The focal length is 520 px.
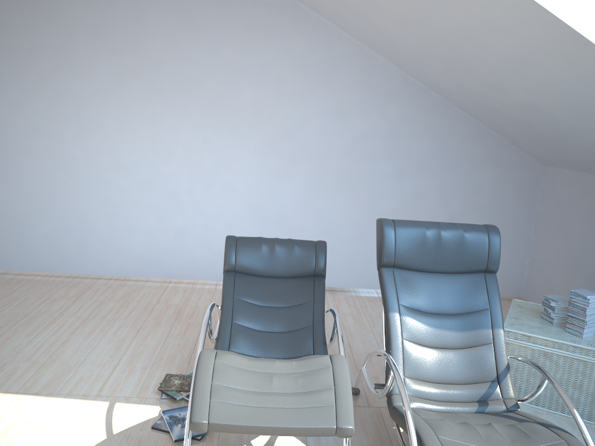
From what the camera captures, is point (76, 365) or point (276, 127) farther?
point (276, 127)

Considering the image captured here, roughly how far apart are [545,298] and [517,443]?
1.76 metres

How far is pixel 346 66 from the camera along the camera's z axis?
515 cm

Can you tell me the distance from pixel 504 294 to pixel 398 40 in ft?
10.1

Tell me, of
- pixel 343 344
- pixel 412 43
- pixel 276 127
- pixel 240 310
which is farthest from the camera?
pixel 276 127

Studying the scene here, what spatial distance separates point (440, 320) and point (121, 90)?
384 centimetres

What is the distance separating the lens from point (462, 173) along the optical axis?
5.42 m

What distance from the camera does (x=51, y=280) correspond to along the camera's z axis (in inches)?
210

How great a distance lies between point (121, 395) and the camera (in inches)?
130

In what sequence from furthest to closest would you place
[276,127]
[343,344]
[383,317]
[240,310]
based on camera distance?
1. [276,127]
2. [240,310]
3. [383,317]
4. [343,344]

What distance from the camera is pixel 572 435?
224 cm

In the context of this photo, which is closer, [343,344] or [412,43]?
[343,344]

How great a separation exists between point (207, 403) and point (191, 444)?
1029 millimetres

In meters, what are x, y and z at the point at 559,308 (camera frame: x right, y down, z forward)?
(1.84, 0.60, 3.62)

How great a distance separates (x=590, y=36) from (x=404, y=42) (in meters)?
1.97

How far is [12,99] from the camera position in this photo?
5.09 metres

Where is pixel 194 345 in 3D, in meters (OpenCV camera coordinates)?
(-0.82, 0.97, 4.08)

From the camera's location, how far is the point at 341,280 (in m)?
5.61

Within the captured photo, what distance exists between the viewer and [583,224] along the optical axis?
4.70m

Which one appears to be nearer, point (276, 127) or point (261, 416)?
point (261, 416)

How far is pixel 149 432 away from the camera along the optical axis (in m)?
2.94

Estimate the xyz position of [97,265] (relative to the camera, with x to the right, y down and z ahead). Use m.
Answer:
(-2.12, 0.45, 5.46)

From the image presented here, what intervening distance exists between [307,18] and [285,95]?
30.0 inches
